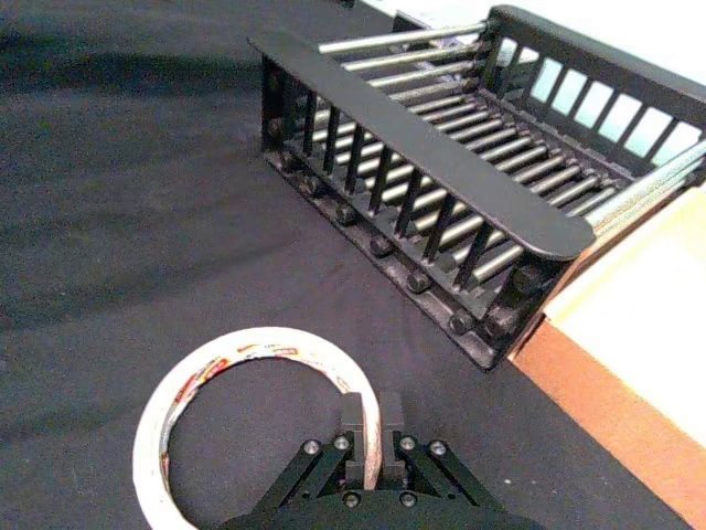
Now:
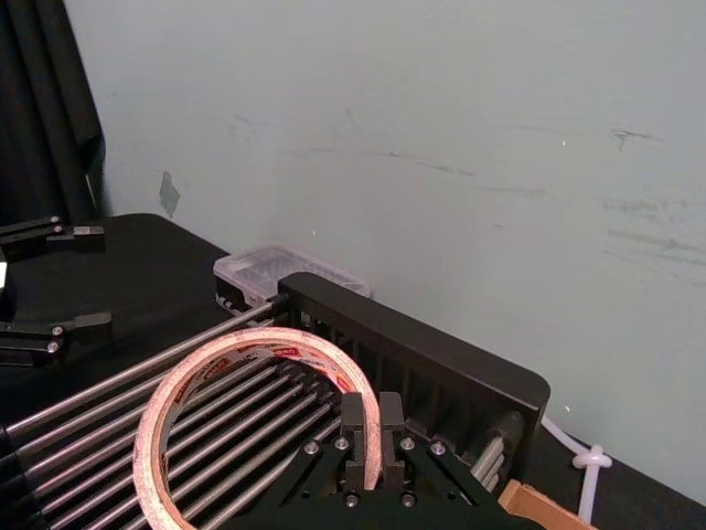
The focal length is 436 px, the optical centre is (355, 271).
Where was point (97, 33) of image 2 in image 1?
out of view
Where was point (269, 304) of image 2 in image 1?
[482, 24]
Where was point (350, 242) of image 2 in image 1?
out of view
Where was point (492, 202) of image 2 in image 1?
out of view
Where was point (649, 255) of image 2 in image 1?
out of view
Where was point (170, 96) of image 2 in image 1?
out of view
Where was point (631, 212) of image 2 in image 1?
out of view
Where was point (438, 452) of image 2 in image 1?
on the gripper
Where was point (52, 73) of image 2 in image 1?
out of view
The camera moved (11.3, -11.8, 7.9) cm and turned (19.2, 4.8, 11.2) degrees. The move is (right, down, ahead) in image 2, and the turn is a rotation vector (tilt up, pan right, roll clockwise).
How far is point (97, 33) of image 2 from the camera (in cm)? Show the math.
Same point in image 1: out of view, so can't triangulate
Depth by eye ≈ 71.2 cm
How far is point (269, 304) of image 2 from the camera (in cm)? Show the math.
Same point in image 1: (482, 24)
Lens distortion: small
Corrected for the turn = (482, 24) rotated by (-19.2, -4.8, -11.2) degrees = (400, 180)
Parallax in x = 400 - 269 = 131 px
Pixels from centre = 400 - 355 = 45 px
Depth = (focal length × move right - pixels from centre × move ahead) / parallax = (436 × 11.3 - 45 × 7.9) / 131 = (4926.8 - 355.5) / 131 = 4571.3 / 131 = 34.9 cm
